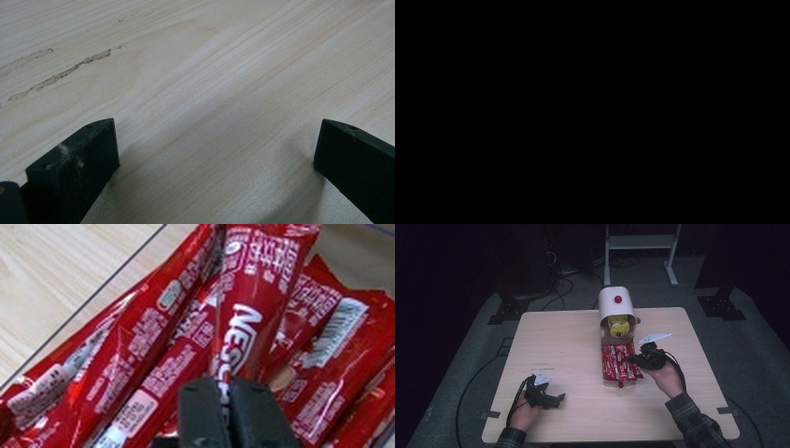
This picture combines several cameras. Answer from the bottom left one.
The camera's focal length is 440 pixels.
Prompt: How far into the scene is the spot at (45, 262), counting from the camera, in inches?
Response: The depth is 11.7 inches.

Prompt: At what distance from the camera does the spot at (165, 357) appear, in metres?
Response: Roughly 0.168 metres.

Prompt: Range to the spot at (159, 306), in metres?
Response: Its depth is about 0.170 metres.

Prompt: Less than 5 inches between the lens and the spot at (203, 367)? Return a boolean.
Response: false

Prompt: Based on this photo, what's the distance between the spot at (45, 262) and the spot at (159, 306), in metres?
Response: I'd say 0.160 metres.

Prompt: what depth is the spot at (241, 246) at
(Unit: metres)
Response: 0.120 metres from the camera.

